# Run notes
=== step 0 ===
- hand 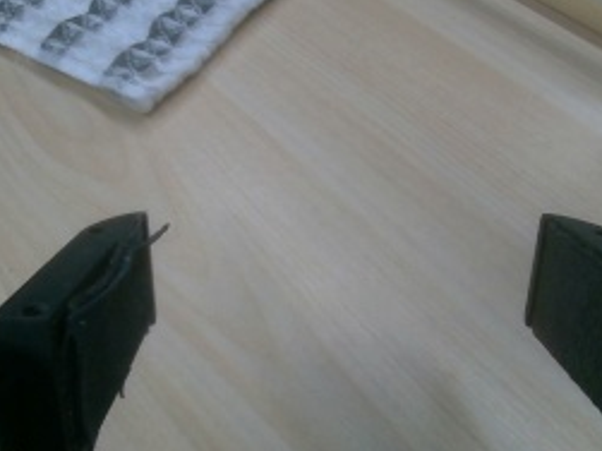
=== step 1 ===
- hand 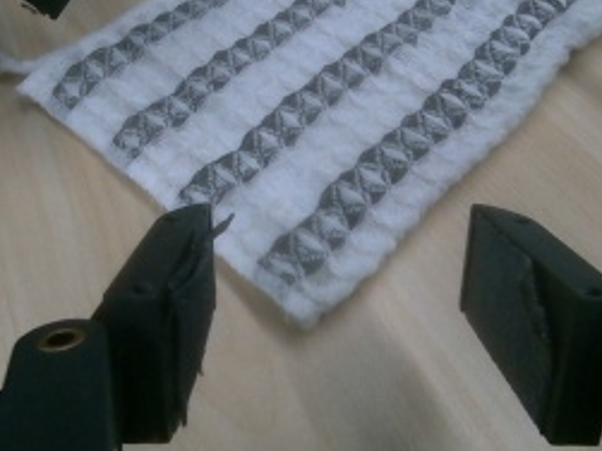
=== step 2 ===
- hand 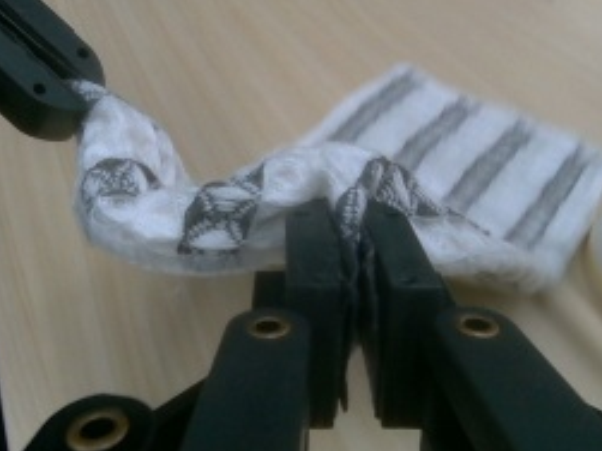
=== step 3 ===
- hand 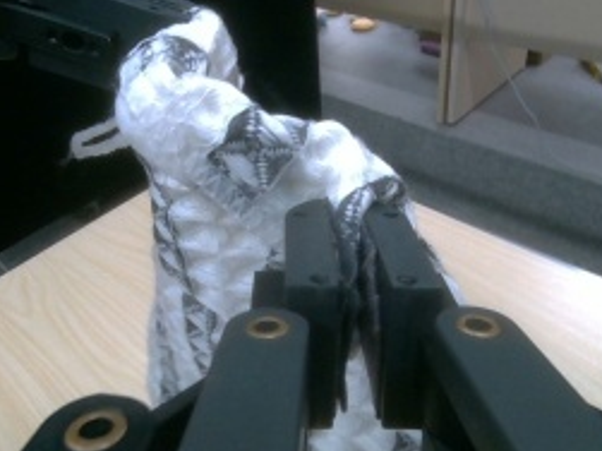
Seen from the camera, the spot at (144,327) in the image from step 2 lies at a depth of 8.4in.
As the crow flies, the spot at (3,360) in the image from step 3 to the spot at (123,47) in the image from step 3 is 17.2in.
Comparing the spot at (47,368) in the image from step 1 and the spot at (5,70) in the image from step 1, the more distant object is the spot at (5,70) in the image from step 1.
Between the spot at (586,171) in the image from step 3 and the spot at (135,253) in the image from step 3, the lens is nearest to the spot at (135,253) in the image from step 3.
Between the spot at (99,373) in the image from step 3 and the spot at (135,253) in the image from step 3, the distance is 5.8in.
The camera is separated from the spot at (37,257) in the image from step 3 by 22.3in.
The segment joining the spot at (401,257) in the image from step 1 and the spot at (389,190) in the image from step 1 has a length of 0.8in.
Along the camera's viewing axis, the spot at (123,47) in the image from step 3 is 5.0in out.
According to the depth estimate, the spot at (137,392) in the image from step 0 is 5.3in from the camera.
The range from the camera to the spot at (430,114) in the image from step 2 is 11.4in.
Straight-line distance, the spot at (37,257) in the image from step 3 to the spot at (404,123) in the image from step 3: 59.4in.
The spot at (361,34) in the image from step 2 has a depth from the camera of 13.2in.
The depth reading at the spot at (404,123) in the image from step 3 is 73.3in.
